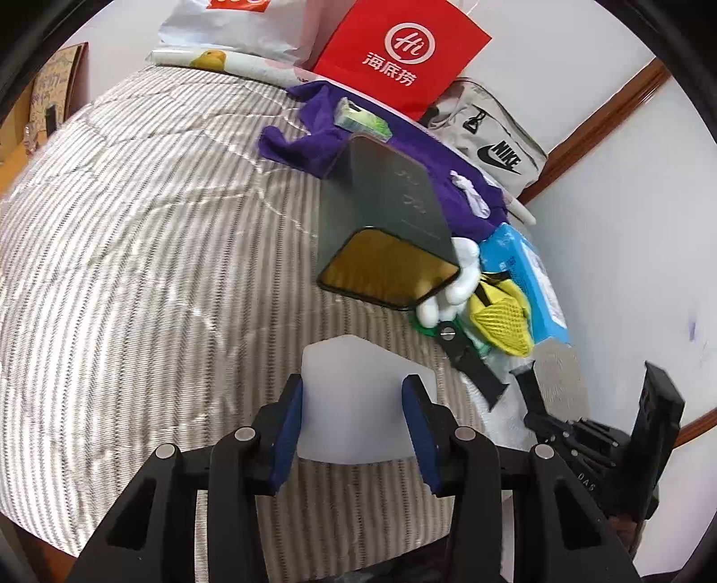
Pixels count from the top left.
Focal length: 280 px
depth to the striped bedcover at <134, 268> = 4.6 inches
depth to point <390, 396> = 4.5 inches
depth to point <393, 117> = 13.7 inches
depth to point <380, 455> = 4.2 inches
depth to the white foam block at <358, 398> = 4.2 inches
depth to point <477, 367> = 8.4 inches
